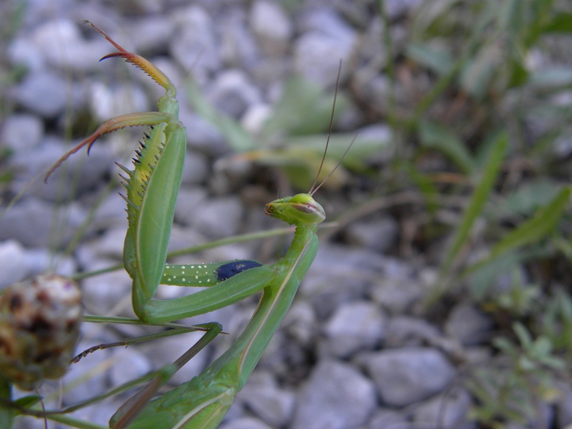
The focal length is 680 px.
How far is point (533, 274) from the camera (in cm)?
24.4
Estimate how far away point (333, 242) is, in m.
0.270
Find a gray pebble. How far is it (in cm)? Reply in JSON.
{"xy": [408, 375], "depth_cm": 20.9}
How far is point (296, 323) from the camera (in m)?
0.230
